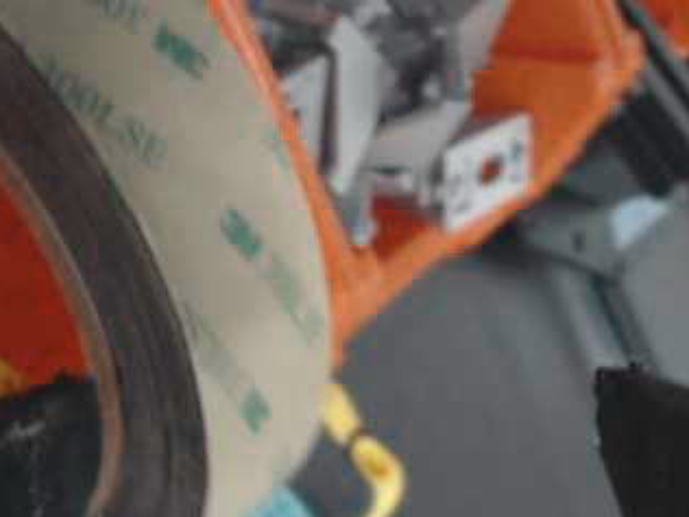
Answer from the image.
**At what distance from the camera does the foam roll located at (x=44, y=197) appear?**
0.163 metres

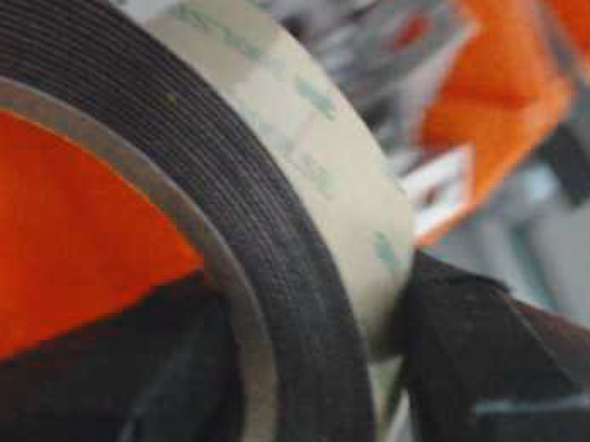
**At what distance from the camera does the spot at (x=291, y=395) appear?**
0.129 metres

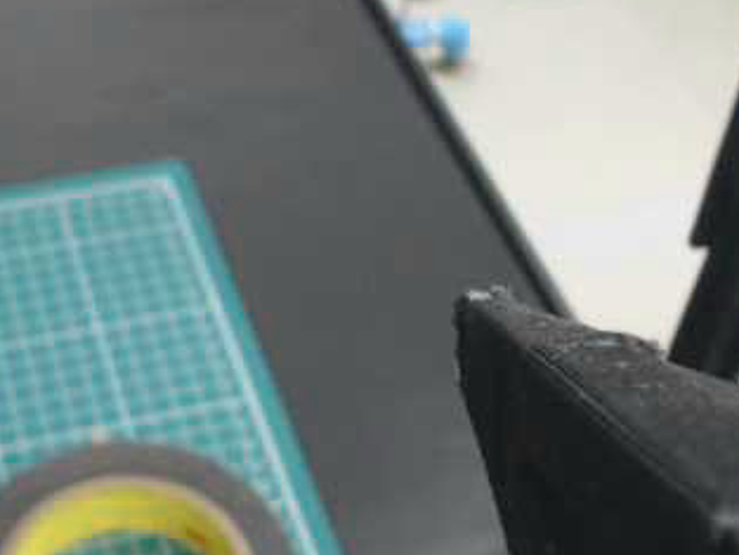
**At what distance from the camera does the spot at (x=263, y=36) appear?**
0.741 metres

